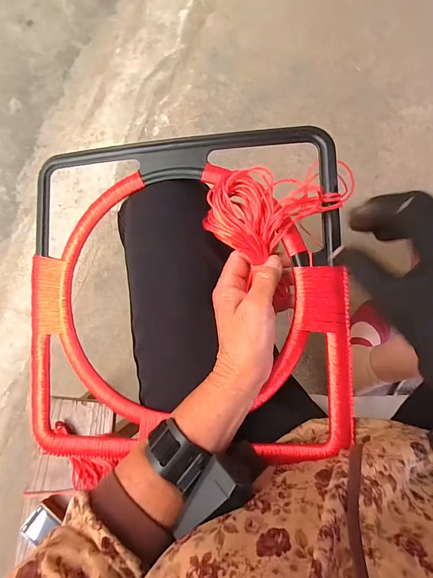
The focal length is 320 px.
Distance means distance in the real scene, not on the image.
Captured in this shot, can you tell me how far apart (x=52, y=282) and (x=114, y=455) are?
0.646 ft

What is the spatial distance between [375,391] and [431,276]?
0.41m

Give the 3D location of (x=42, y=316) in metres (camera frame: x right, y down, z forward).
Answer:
(-0.193, 0.030, 0.355)

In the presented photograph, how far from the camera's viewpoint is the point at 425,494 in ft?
0.79

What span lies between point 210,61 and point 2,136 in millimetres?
693

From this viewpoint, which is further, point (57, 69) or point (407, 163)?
point (57, 69)

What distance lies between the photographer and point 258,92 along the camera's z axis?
913 mm

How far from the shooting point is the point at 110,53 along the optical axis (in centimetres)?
100.3

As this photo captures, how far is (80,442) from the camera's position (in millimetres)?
345

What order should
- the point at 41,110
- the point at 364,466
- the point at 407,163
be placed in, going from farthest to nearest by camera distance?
the point at 41,110
the point at 407,163
the point at 364,466

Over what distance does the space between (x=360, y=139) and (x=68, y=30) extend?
0.97 metres

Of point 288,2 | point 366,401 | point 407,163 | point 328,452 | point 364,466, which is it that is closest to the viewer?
point 364,466

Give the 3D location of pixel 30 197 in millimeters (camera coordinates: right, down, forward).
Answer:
(-568, -280, 983)

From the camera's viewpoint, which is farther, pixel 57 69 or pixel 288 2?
pixel 57 69

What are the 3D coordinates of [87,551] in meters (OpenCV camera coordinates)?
(-0.097, 0.198, 0.242)

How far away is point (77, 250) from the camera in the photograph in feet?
1.17

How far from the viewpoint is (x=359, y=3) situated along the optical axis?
871mm

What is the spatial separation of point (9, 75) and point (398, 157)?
1189 millimetres

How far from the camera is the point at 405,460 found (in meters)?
0.25

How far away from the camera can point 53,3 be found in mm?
1041

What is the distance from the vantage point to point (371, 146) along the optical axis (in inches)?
32.84

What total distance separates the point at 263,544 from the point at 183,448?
92mm
